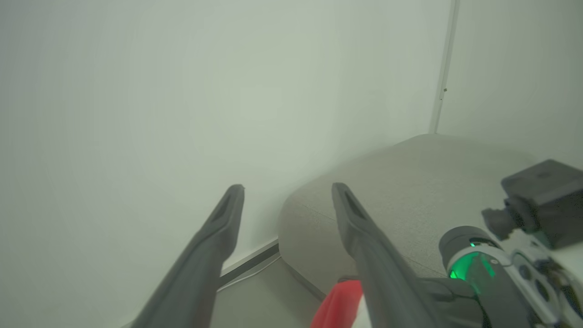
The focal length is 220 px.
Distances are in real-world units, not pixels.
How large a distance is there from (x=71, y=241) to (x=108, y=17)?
0.47 metres

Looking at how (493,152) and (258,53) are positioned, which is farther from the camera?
(493,152)

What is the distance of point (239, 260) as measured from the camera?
31.78 inches

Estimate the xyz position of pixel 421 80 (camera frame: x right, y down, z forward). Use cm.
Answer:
(76.4, -54.3, 129.1)

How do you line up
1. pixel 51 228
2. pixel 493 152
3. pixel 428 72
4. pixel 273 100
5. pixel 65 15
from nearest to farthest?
1. pixel 65 15
2. pixel 51 228
3. pixel 273 100
4. pixel 493 152
5. pixel 428 72

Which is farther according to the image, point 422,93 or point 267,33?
point 422,93

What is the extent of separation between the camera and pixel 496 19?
1089 mm

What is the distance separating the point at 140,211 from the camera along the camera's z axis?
1.782 feet

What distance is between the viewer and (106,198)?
487 millimetres

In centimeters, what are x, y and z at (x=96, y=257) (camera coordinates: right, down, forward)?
(-46.3, 20.0, 50.3)

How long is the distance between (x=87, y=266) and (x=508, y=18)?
6.424ft

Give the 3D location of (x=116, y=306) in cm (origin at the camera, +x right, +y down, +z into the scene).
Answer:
(-46.7, 35.7, 56.4)

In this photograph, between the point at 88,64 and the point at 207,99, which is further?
the point at 207,99

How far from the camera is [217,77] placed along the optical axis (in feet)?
1.88

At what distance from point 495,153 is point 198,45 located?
48.65 inches

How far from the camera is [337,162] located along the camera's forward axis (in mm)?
1045

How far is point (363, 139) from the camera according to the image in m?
1.12

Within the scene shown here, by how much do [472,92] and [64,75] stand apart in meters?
1.74

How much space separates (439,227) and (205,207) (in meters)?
0.62

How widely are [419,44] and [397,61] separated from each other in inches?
8.91

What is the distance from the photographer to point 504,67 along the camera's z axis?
1.13 metres

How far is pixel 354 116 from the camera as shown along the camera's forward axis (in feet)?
3.30

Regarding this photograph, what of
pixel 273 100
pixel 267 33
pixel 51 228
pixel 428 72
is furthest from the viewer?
pixel 428 72
